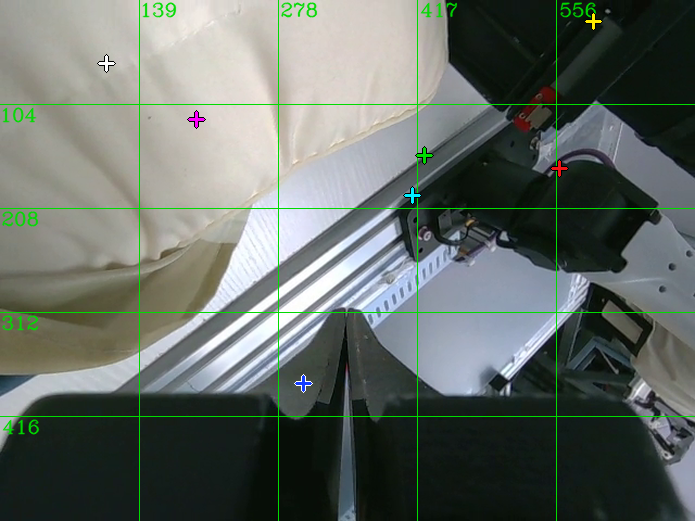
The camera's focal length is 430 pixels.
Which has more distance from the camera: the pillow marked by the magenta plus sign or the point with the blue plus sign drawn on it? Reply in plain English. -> The pillow marked by the magenta plus sign is more distant.
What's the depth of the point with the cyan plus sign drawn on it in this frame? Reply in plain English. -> 0.380m.
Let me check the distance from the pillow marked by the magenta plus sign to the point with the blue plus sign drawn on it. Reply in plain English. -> I get 0.153m.
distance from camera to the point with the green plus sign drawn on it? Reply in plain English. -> Maybe 0.369m.
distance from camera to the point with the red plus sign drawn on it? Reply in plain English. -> Roughly 0.353m.
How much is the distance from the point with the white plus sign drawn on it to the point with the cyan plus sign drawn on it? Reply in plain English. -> Approximately 0.264m.
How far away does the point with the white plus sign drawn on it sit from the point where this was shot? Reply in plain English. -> It's roughly 0.164m from the lens.
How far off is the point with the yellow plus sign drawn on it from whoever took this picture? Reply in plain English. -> Depth: 0.157m.
